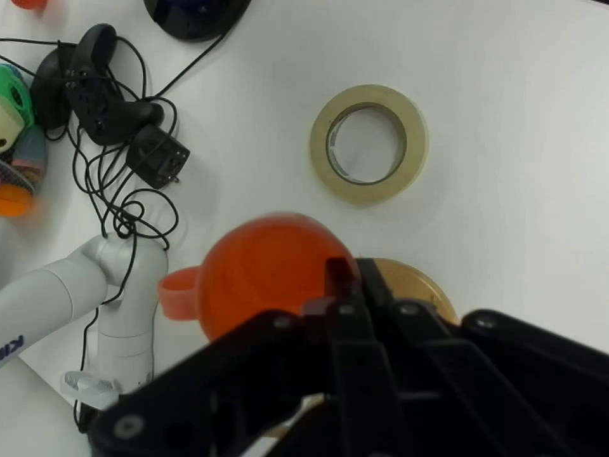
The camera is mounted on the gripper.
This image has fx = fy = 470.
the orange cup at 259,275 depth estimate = 0.172 metres.
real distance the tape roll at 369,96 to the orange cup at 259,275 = 0.331 metres.
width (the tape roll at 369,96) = 0.113 metres.
